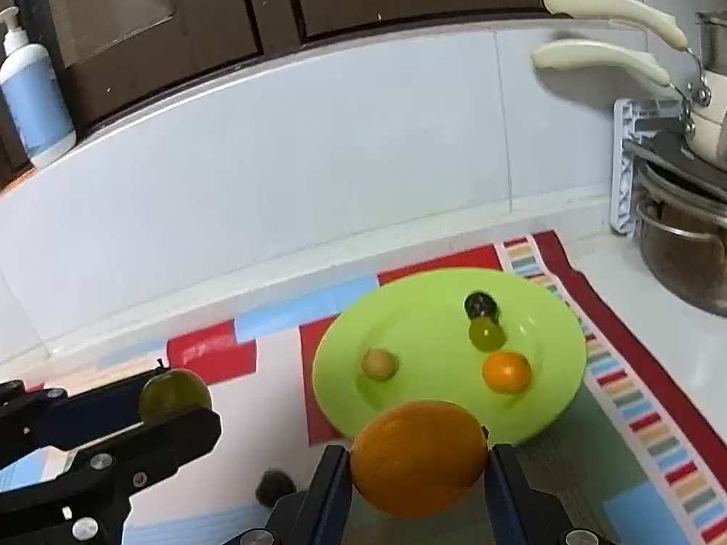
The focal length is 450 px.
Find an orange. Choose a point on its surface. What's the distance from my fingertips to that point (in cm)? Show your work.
Where the fingertips would meet: at (421, 459), depth ≈ 12.9 cm
Orange: at (420, 454), depth ≈ 10.8 cm
Ahead = object depth − fingertip depth = 10.8 − 12.9 = -2.1 cm
Right of the fingertips ≈ 0.0 cm
Down from the fingertips ≈ -0.7 cm
Total distance = √(ahead² + right² + down²) = √((-2.1)² + 0.0² + (-0.7)²) = 2.2 cm
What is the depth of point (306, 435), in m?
0.335
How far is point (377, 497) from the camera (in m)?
0.111
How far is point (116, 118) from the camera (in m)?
0.350
